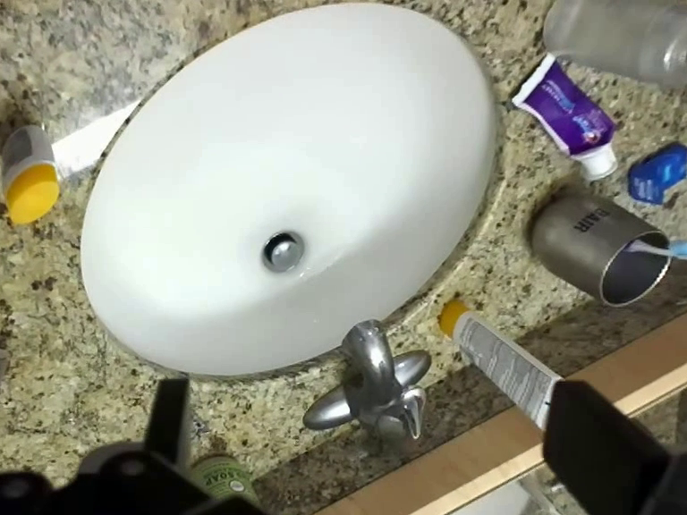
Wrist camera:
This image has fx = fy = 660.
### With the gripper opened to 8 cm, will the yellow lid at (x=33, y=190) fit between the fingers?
yes

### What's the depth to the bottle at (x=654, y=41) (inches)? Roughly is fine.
19

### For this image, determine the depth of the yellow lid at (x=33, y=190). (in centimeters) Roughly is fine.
39

